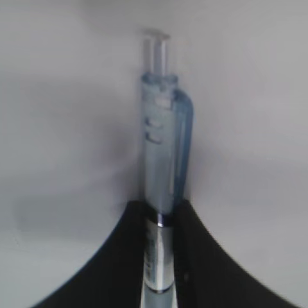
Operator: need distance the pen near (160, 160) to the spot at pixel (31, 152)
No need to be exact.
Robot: Roughly 4 cm
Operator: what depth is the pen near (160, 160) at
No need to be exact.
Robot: Roughly 10 cm
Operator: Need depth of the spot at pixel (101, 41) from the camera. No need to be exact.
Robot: Roughly 8 cm
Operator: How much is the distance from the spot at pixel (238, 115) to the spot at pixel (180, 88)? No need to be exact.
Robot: Roughly 2 cm
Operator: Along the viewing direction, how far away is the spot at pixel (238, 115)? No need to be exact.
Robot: Roughly 9 cm
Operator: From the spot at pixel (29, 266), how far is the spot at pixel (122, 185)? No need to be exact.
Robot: Roughly 5 cm
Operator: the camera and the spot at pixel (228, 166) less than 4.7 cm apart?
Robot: No
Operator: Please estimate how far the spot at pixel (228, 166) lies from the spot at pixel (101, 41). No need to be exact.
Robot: Roughly 6 cm
